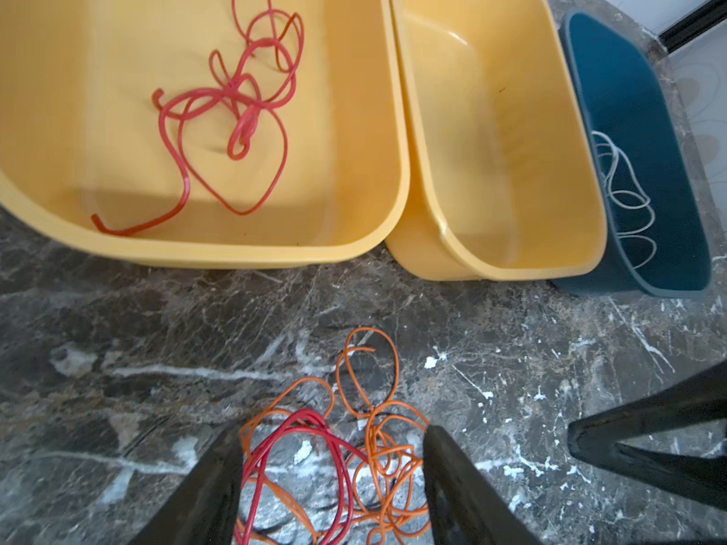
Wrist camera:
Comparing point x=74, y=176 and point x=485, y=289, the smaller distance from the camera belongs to point x=74, y=176.
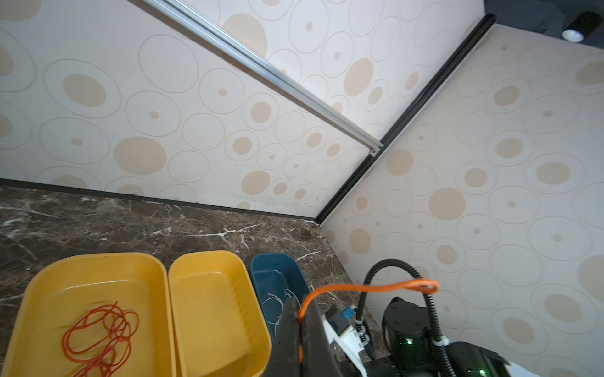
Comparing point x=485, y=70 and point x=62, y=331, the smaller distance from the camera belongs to point x=62, y=331.
